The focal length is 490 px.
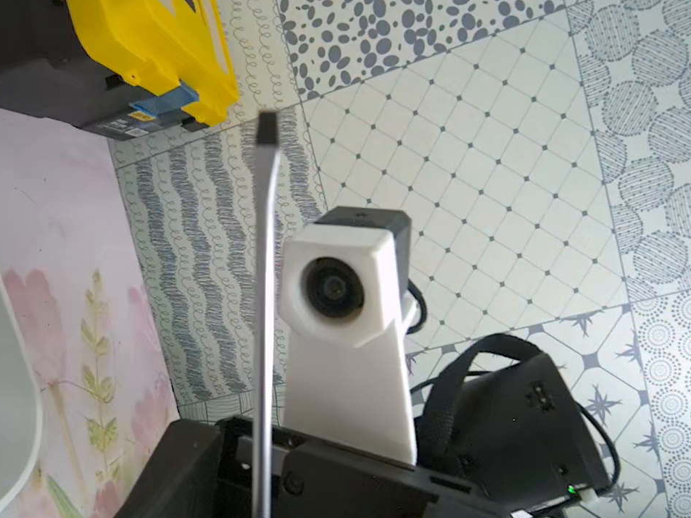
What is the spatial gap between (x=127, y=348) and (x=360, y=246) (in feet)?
1.568

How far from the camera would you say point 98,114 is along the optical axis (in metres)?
0.490

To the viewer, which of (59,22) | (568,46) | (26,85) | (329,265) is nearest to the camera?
(329,265)

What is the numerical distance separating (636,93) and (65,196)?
68.3 centimetres

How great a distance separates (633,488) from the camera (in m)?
0.713

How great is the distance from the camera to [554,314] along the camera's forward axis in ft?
2.288

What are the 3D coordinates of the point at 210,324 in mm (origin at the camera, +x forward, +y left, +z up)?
(710, 207, -94)

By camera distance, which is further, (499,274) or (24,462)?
(499,274)

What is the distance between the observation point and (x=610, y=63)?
2.223ft

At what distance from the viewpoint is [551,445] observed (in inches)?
8.57

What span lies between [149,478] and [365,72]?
62.5 cm

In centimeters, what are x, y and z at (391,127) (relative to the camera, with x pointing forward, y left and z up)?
(68.8, -5.4, 16.3)

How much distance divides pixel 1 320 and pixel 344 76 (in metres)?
0.536

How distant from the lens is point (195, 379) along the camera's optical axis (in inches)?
28.18

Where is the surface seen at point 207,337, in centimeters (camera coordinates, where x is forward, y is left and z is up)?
(71.1, 21.3, -11.3)

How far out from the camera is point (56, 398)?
0.387 m

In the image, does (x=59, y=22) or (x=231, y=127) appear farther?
(x=231, y=127)

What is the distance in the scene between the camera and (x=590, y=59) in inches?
26.69

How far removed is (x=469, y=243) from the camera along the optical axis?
2.277 feet

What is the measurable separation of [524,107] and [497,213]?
0.417ft

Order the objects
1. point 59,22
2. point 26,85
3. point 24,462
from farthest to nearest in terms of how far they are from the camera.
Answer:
point 26,85, point 59,22, point 24,462

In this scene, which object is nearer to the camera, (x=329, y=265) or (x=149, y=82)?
(x=329, y=265)

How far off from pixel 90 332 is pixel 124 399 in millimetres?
85
